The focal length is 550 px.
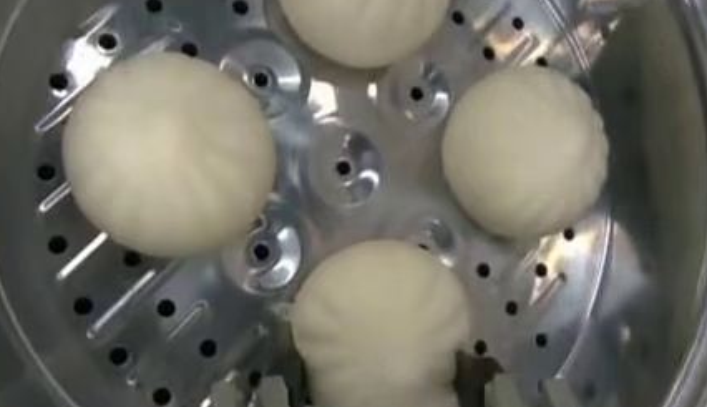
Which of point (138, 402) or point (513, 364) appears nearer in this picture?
point (138, 402)

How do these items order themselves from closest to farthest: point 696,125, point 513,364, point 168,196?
point 168,196 < point 696,125 < point 513,364

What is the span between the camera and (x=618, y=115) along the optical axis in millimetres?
247

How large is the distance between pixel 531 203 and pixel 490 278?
0.042 metres

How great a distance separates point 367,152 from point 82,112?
11.1 cm

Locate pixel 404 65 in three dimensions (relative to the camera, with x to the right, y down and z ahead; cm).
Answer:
(2.3, -6.1, 24.8)

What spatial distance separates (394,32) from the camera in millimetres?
221

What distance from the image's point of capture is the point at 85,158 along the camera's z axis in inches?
7.08

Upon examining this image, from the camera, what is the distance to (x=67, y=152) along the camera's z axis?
185mm

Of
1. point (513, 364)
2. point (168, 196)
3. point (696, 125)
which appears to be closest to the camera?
point (168, 196)

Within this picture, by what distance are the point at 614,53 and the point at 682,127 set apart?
4.7cm

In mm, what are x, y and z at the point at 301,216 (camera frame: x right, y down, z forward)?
(-21, 6, 228)

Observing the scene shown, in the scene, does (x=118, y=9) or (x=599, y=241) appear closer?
(x=118, y=9)

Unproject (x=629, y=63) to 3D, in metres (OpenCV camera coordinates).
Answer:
(0.120, -0.060, 0.240)

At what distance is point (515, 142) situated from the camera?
219 millimetres

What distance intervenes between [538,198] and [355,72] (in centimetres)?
9.3

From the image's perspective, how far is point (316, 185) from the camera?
23.1 cm

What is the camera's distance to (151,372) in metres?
0.202

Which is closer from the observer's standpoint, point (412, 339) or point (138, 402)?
point (138, 402)

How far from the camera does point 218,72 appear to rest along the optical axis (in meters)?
0.200

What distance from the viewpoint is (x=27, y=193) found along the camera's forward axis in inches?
7.81

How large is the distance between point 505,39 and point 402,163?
0.078 m

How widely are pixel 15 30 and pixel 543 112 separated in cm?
19.9
